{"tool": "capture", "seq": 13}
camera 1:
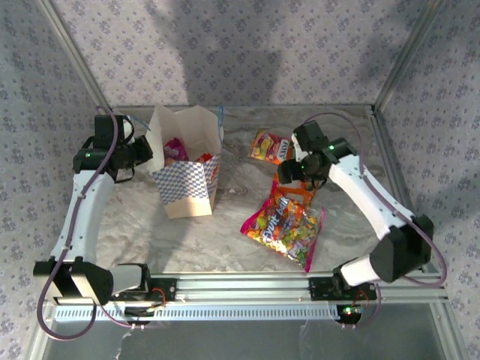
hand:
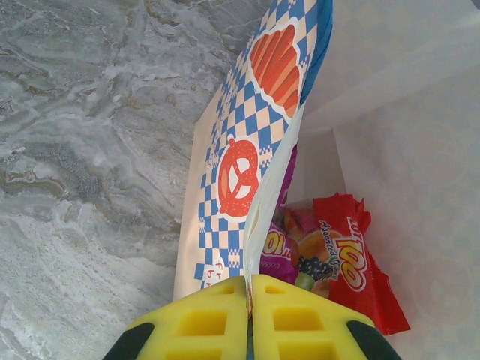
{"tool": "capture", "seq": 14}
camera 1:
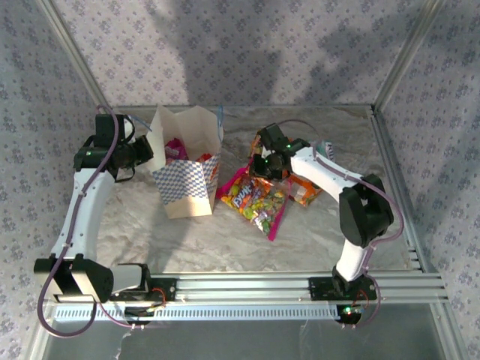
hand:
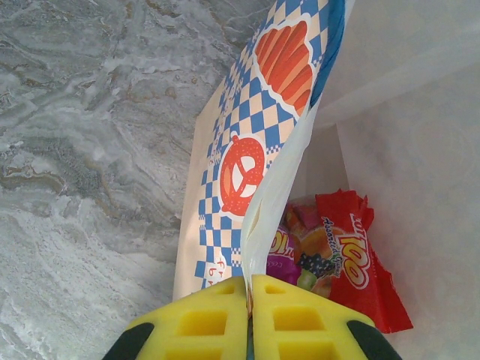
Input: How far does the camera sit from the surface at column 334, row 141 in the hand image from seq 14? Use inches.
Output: 15.3 inches
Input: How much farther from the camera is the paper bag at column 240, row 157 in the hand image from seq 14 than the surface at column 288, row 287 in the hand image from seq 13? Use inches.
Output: 3.0 inches
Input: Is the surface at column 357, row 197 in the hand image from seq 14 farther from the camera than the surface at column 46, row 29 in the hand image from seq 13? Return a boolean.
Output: false
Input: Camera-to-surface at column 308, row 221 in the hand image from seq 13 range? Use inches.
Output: 11.2 inches
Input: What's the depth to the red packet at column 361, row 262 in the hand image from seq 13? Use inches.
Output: 10.0 inches
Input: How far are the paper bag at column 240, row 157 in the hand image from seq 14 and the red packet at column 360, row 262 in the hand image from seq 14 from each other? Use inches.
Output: 6.4 inches
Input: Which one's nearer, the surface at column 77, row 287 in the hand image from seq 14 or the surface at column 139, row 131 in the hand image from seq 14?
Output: the surface at column 77, row 287 in the hand image from seq 14
